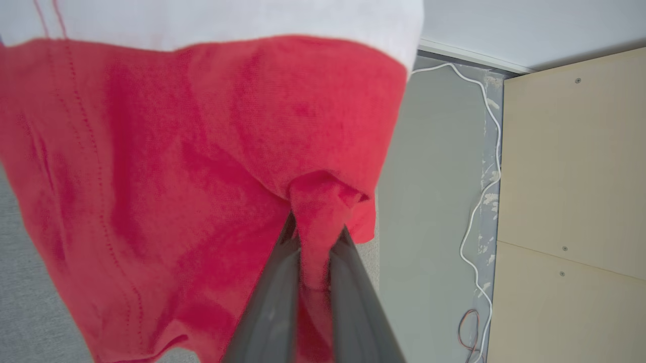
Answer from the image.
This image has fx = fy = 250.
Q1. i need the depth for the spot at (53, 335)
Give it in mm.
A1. around 154 millimetres

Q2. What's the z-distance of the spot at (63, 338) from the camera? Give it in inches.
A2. around 6.2 inches

